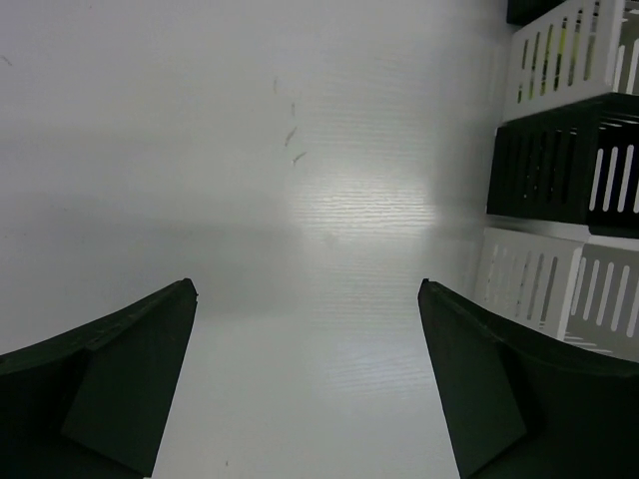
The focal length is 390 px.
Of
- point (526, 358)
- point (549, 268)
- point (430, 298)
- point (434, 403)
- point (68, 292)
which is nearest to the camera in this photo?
point (526, 358)

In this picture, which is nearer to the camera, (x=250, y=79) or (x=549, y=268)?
(x=549, y=268)

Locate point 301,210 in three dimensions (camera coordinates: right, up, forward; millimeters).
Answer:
(-18, 24, 312)

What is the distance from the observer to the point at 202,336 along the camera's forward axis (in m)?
0.31

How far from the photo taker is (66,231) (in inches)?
11.17

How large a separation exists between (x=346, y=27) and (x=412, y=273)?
8.11 inches

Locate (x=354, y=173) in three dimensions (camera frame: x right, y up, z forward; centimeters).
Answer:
(2.6, 5.4, 31.7)

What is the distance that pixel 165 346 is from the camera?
0.12 meters

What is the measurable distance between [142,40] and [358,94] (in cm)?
16.4

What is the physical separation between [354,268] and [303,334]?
69 millimetres

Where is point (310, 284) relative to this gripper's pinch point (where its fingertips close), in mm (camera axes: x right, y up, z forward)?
(-4, -18, 171)

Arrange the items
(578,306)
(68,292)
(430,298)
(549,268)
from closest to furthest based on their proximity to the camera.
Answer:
(430,298), (549,268), (68,292), (578,306)

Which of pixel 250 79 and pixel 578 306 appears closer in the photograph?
pixel 250 79

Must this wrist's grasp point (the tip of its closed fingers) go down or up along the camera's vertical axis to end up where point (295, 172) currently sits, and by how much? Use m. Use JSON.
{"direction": "up", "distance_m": 0.072}

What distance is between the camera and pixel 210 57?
288 millimetres

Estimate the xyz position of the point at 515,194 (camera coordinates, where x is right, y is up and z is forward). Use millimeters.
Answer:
(150, 36, 303)

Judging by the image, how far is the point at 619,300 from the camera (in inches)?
11.44

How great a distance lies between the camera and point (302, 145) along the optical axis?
0.31m

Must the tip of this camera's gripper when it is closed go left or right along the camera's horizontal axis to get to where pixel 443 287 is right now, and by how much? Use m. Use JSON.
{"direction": "right", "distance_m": 0.047}

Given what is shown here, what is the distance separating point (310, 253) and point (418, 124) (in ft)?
0.46

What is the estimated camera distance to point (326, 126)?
30.9 centimetres

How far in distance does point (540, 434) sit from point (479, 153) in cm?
30.3

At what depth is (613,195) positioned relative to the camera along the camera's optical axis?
30.2 cm

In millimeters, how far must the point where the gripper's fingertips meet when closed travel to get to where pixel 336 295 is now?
180

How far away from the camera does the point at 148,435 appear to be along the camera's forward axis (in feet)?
0.36

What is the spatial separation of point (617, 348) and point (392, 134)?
9.17 inches

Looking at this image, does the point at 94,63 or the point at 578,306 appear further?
the point at 578,306
